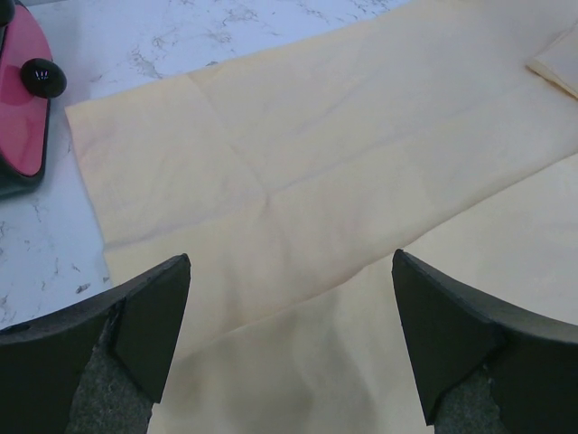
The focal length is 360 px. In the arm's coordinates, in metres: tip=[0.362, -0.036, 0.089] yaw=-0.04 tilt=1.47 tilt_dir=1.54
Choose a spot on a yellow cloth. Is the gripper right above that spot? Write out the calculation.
Yellow cloth: at (292, 163)
Spot straight below the gripper: (296, 317)
Gap right in the picture ≈ -0.004 m
Gap up in the picture ≈ 0.120 m
Picture right, in the arm's axes = (cos(yaw), sin(yaw)) = (cos(-0.04), sin(-0.04)) = (0.999, -0.040)
Picture up, in the arm's axes = (-sin(yaw), cos(yaw)) = (0.040, 0.999)
Move = gap right × picture right + gap up × picture up = -0.004 × (0.999, -0.040) + 0.120 × (0.040, 0.999) = (0.001, 0.120) m
Goal = tip + move = (0.362, -0.036) + (0.001, 0.120) = (0.363, 0.084) m
Distance to move = √(0.001² + 0.120²) = 0.120 m
Lined up (within 0.02 m)? 0.120 ≥ 0.02, so no
